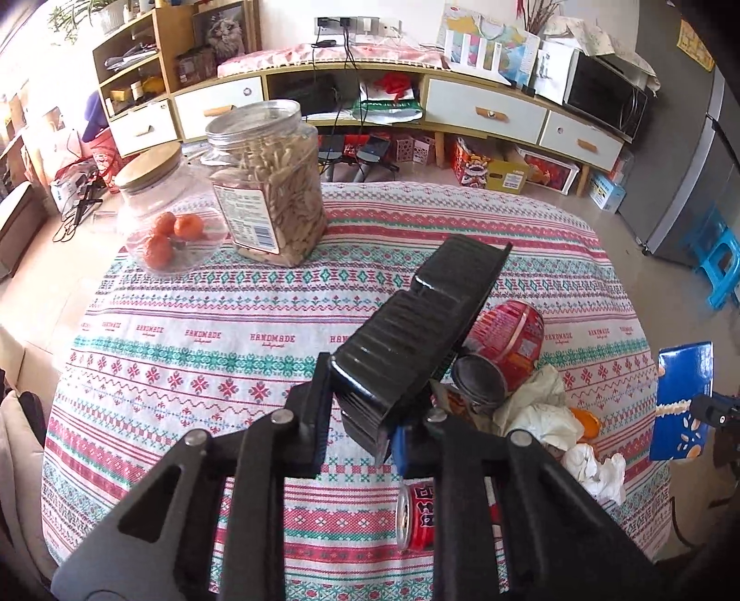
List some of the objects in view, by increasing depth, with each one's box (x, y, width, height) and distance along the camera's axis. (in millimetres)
- red soda can: [396, 481, 38, 71], 122 mm
- red soda can: [465, 300, 79, 94], 185 mm
- clear jar of peanuts: [206, 99, 121, 168], 206 mm
- orange fruit: [152, 212, 24, 24], 255 mm
- orange fruit: [143, 233, 30, 37], 269 mm
- orange fruit: [174, 214, 30, 27], 288 mm

